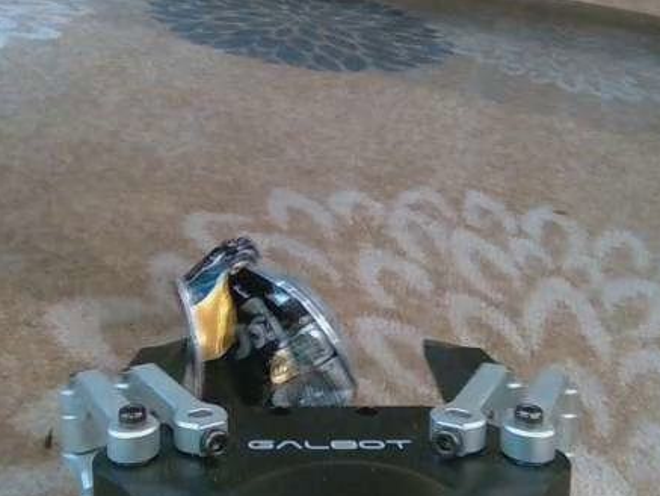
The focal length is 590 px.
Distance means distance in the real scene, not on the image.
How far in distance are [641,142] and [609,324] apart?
0.300m

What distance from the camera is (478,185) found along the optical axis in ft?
1.419

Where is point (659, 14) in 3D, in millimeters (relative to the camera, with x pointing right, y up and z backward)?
(611, 436, -1128)

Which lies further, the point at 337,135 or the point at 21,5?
the point at 21,5

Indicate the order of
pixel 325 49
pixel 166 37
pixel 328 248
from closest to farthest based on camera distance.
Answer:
1. pixel 328 248
2. pixel 166 37
3. pixel 325 49

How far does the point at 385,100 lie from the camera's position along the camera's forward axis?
0.541 meters

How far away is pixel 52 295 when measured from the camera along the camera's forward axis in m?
0.267

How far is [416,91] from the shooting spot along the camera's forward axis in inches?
22.71

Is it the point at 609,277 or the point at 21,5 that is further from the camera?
the point at 21,5

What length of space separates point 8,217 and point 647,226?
16.12 inches

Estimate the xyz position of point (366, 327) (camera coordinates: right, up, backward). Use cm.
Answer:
(1.7, -3.8, -28.8)

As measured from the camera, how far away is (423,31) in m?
0.772

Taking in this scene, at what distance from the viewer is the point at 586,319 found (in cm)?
32.4

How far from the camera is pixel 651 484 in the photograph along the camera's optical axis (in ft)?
0.801

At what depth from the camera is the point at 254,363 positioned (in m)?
0.201

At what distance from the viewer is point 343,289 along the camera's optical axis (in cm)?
31.0

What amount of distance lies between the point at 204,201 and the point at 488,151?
247mm

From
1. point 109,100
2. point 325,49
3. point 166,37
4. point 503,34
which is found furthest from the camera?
point 503,34

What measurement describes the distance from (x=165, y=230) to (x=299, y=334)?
152mm

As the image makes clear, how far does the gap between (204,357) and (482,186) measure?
0.290m

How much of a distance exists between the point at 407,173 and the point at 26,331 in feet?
0.901

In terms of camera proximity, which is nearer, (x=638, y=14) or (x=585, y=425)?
(x=585, y=425)

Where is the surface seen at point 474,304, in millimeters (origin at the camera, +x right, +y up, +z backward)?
(75, -29, -318)
